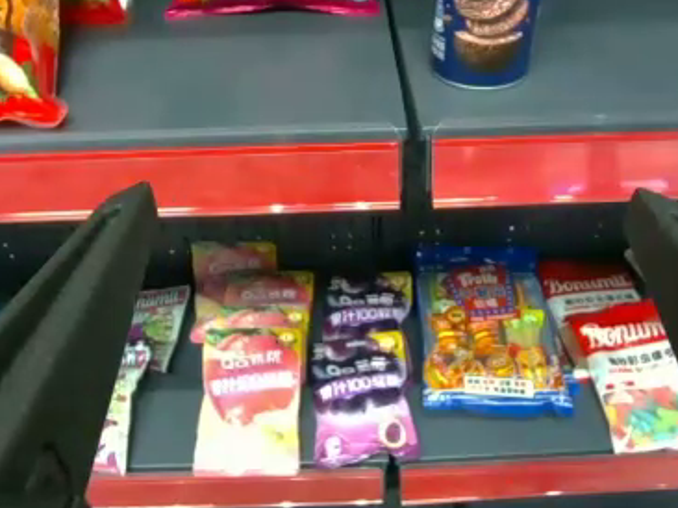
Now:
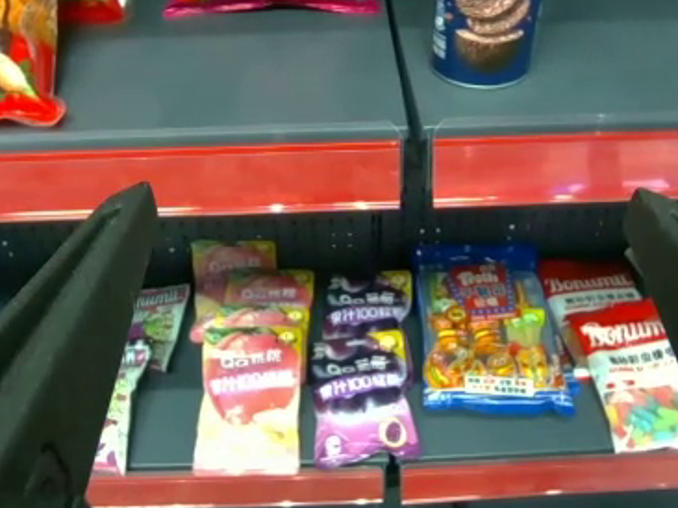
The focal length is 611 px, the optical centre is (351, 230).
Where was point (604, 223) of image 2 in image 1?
[604, 224]
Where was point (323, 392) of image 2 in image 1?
[323, 392]
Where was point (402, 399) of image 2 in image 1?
[402, 400]
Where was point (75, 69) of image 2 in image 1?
[76, 70]
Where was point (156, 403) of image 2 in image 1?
[156, 404]
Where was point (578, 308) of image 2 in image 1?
[578, 309]
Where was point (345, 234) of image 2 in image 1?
[345, 235]
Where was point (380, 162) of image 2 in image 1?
[380, 162]
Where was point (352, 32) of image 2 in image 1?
[352, 33]
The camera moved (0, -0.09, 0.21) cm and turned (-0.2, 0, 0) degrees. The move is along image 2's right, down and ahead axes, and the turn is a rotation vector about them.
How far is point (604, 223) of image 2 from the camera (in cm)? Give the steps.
In image 1: (604, 224)
Lens distortion: small
Without the rotation = (604, 224) rotated by (0.2, 0, 0) degrees = (604, 222)
Parallax in y = 222 − 223 = -1 px, too small to triangulate
Depth ≈ 80.7 cm
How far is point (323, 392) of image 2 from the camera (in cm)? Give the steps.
In image 1: (323, 392)
Lens distortion: small
Without the rotation = (323, 392) rotated by (0.2, 0, 0) degrees = (323, 390)
Parallax in y = 390 − 392 = -2 px, too small to triangulate
Depth ≈ 67.4 cm
